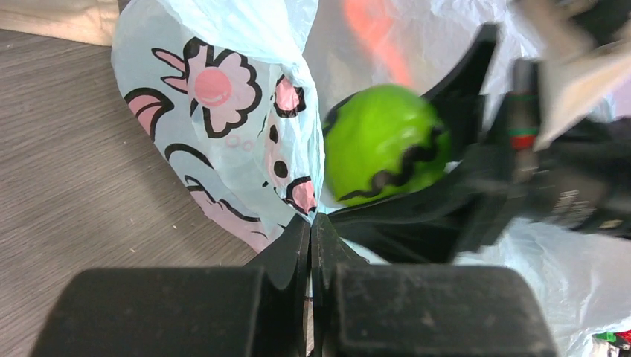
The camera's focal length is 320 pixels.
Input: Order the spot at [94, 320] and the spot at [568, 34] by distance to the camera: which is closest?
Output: In this photo, of the spot at [94, 320] and the spot at [568, 34], the one closer to the camera is the spot at [94, 320].
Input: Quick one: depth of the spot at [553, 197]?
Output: The estimated depth of the spot at [553, 197] from the camera is 15.3 centimeters.
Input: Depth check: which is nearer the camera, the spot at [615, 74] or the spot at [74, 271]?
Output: Weighing the spot at [615, 74] against the spot at [74, 271] for camera distance, the nearer is the spot at [615, 74].
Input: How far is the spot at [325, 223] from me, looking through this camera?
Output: The camera sees the spot at [325, 223] at a depth of 12.4 centimeters.
